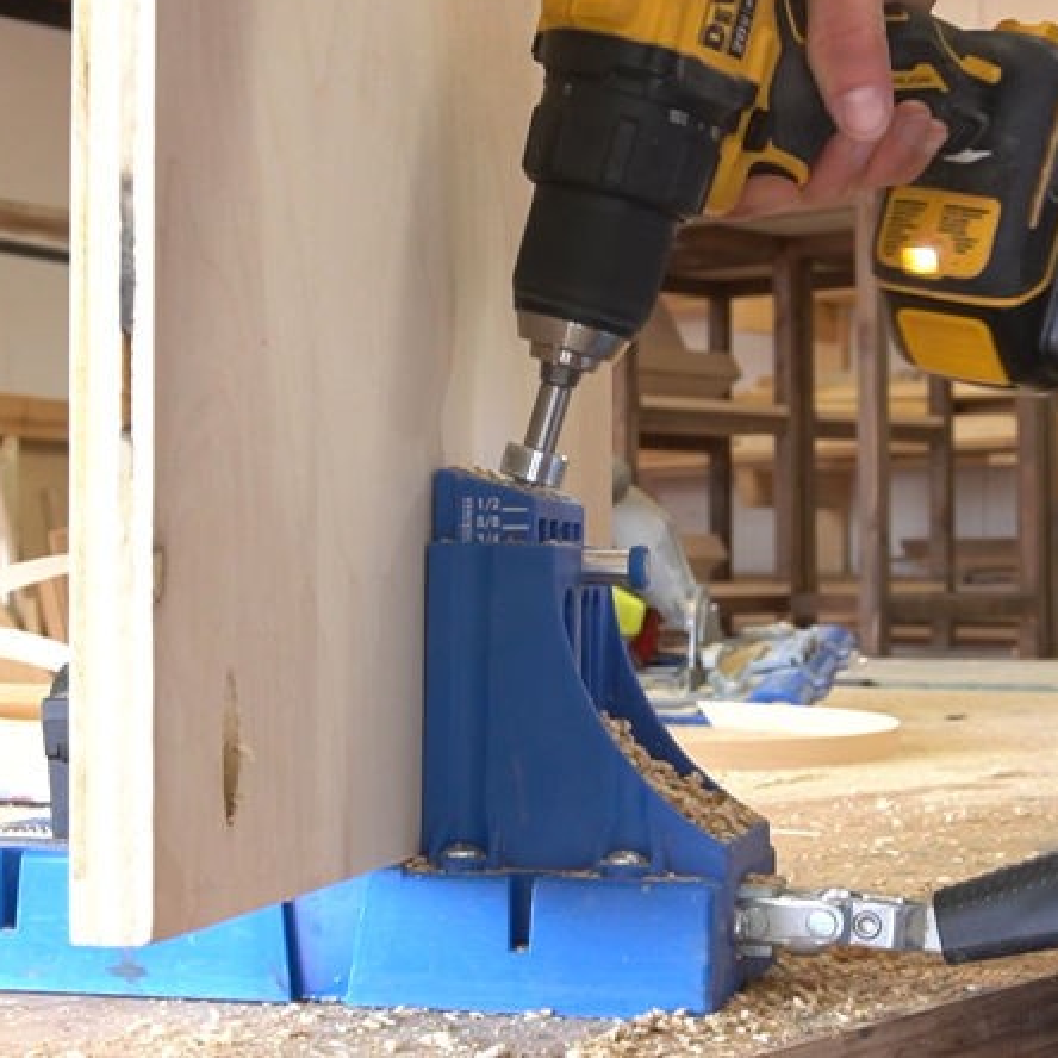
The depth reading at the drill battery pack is 107 cm.
